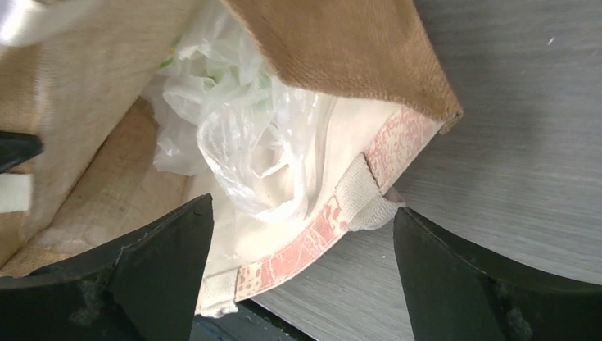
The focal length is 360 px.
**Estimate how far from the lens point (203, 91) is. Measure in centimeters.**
about 29.8 cm

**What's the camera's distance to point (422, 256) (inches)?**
about 4.3 in

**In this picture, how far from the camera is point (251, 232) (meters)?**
about 0.323 m

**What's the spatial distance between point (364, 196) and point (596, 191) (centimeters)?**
about 15.0 cm

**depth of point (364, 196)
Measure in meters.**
about 0.203 m

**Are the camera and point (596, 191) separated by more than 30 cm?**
no

